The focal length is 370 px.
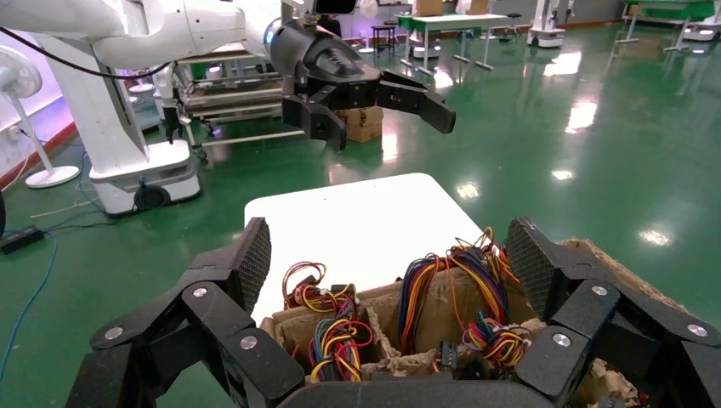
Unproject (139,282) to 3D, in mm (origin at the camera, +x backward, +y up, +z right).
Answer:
(-1677, -340, -1017)

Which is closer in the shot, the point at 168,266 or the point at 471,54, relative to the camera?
the point at 168,266

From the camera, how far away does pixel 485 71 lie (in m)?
4.799

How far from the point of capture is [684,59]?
5.066 meters

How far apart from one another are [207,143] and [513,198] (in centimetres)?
219.5

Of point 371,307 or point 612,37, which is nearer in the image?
point 371,307

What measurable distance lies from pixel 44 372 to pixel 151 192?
1.042m

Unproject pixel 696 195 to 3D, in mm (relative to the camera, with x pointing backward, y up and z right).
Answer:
(-2233, 75, 2030)

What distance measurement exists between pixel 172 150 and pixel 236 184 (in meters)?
0.449

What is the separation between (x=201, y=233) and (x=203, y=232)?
0.014 metres

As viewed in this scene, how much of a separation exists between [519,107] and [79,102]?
11.428ft

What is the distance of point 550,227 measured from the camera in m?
2.002

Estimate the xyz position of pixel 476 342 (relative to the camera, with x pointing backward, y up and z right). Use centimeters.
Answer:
(-34.1, -12.5, 10.5)

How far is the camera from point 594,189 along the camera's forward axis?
2.321m

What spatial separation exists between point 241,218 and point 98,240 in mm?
743

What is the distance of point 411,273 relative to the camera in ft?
1.374

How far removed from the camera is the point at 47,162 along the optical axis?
8.318 feet

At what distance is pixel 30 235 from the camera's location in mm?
1937

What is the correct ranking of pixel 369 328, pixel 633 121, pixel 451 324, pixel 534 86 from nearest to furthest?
pixel 369 328 → pixel 451 324 → pixel 633 121 → pixel 534 86

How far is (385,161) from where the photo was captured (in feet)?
8.900

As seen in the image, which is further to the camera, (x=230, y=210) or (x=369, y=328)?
(x=230, y=210)

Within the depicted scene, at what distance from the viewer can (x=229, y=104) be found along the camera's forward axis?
289.3 cm

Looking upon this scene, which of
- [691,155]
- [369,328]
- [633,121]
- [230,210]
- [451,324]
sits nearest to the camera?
[369,328]
